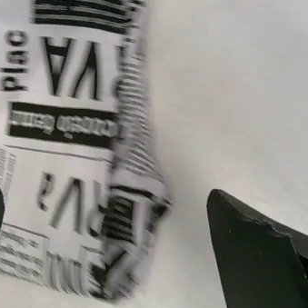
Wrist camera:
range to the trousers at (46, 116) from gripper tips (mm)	183
